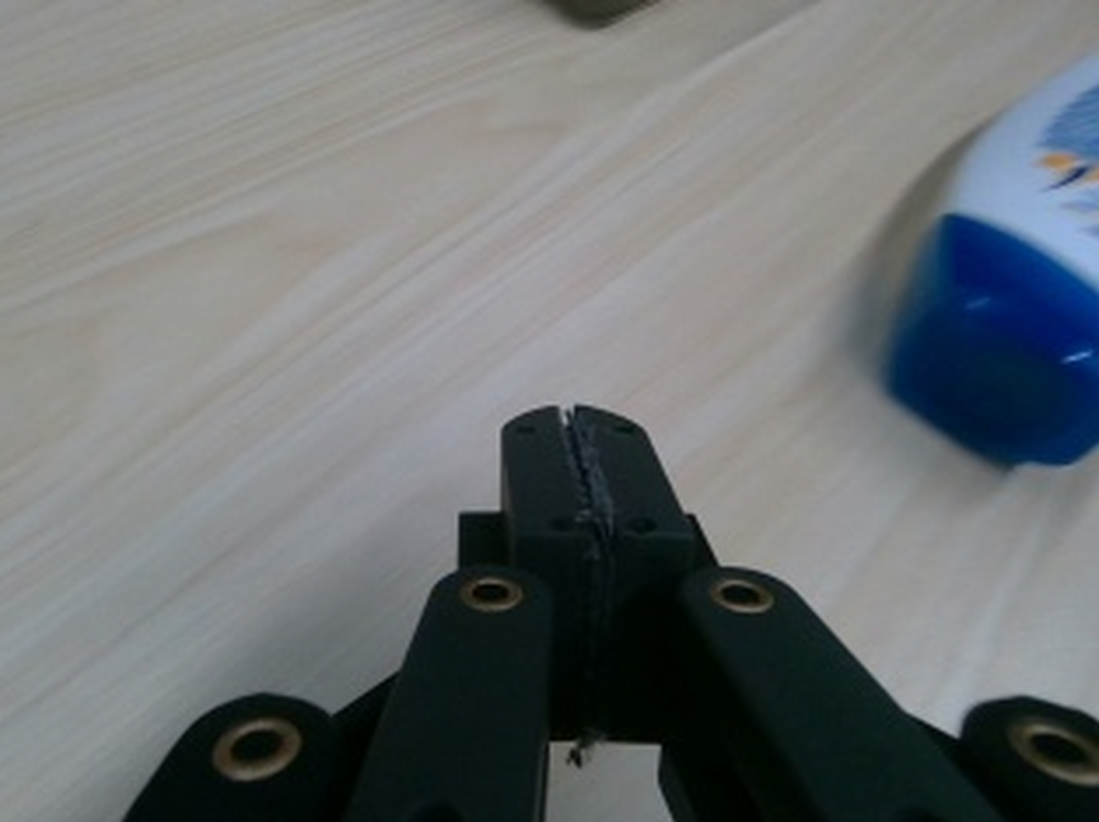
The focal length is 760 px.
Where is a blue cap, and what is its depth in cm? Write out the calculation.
Pixel: (1016, 358)
Opposite edges: (960, 442), (1061, 266)
Span in pixels = √((1061 − 960)² + (442 − 266)²) = 203 px
True span ≈ 4.2 cm
Distance from the camera = focal length × true span ÷ span in pixels = 760 × 4.2 ÷ 203 = 15.7 cm
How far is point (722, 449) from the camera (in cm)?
16.5
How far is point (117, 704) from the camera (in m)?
0.123
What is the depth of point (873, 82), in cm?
25.3
